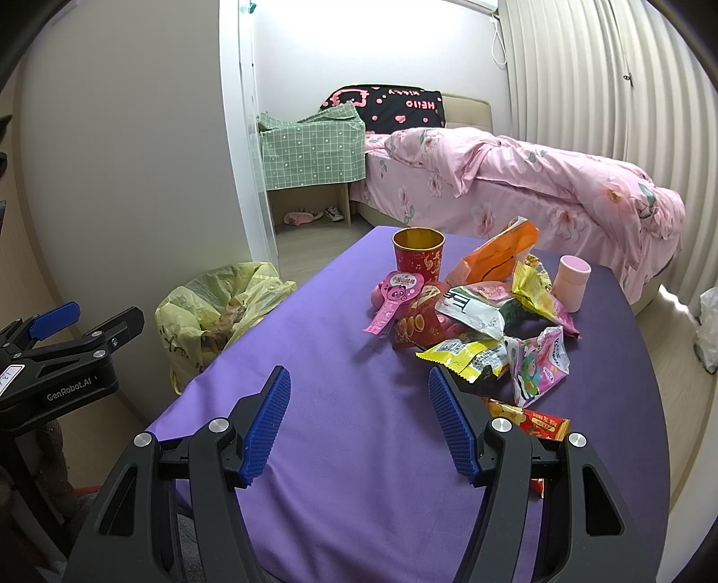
estimated 3D distance, the orange snack bag near (x=492, y=262) to the yellow-green bag near (x=205, y=314) ... 44.2 centimetres
the yellow snack bag near (x=449, y=353) vs the orange snack bag near (x=492, y=262) nearer ... The yellow snack bag
gripper opening for the cup near (x=417, y=260) ... 5.8 centimetres
